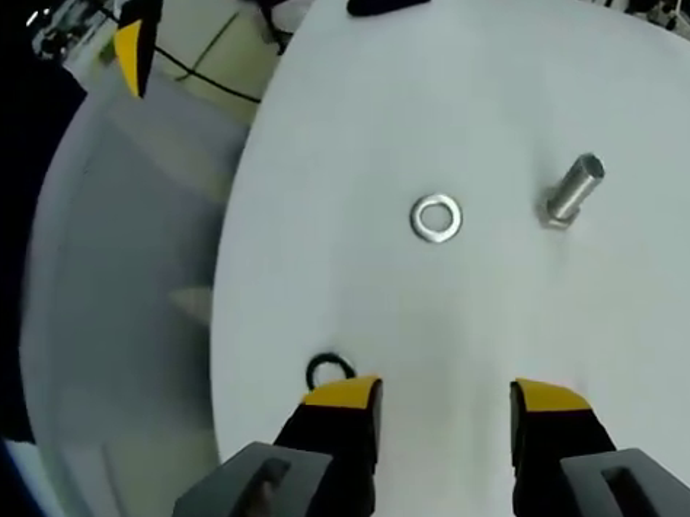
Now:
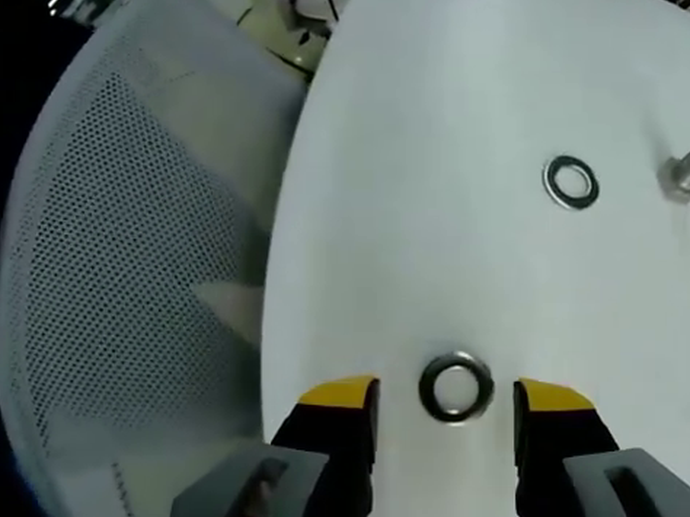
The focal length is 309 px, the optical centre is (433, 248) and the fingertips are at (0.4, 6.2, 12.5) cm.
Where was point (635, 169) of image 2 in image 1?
[508, 201]
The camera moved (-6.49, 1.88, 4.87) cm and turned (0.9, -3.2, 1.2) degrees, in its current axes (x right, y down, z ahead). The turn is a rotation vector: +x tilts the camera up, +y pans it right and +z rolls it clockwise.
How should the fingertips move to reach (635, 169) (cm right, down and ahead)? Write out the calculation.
Same point in image 1: (508, 201)
Lens distortion: too large to triangulate
Estimated depth ~ 16.5 cm
Right of the camera ~ 13.1 cm
Down from the camera ~ -5.1 cm
Offset = (right, down, depth) - fingertips = (13.1, -5.1, 16.5) - (0.4, 6.2, 12.5) = (12.7, -11.3, 4.0) cm
Would the fingertips close on that exact spot? no
